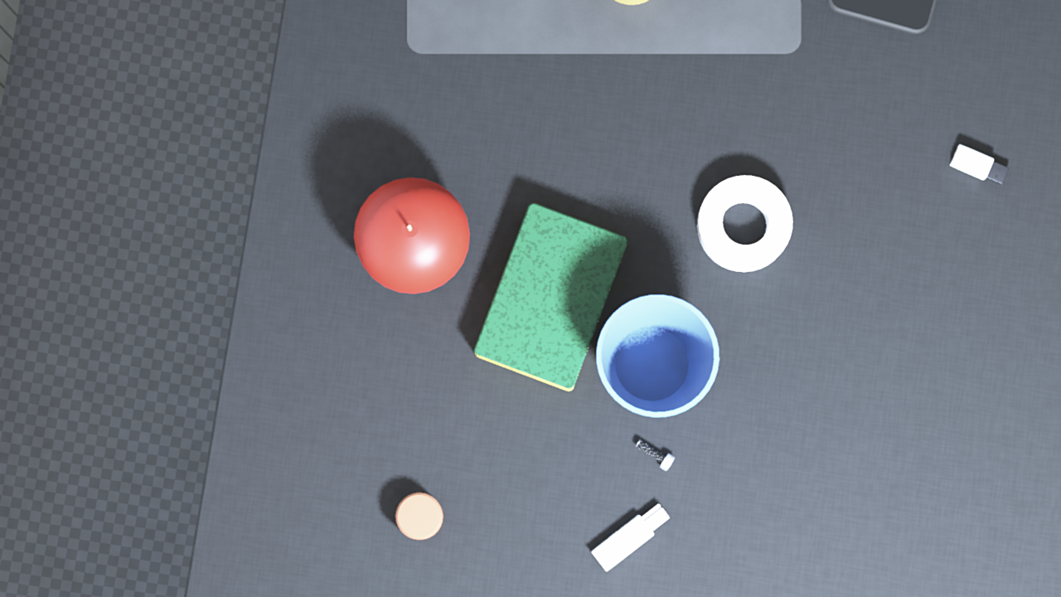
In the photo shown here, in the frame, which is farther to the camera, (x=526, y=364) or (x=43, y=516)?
(x=43, y=516)

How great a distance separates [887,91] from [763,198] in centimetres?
11.8

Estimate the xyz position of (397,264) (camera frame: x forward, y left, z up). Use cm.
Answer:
(176.4, 8.8, 2.2)

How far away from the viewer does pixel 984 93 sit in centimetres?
184.3

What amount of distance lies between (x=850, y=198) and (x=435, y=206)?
29.0 centimetres

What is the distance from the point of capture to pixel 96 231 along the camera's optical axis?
2491 mm

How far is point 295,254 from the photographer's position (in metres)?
1.829

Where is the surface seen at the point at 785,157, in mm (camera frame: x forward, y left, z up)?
(1838, -175, 97)

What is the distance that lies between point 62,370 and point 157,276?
122 mm

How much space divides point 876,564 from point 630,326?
232 mm

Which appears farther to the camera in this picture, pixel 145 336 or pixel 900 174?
pixel 145 336

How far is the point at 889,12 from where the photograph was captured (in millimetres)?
1840

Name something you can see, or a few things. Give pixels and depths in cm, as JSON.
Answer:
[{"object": "cylinder", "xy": [419, 516], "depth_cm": 179.0}]

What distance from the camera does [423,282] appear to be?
69.89 inches

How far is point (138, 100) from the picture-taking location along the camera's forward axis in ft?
8.212

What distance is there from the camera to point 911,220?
1834 millimetres

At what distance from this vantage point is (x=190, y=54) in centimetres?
250.8
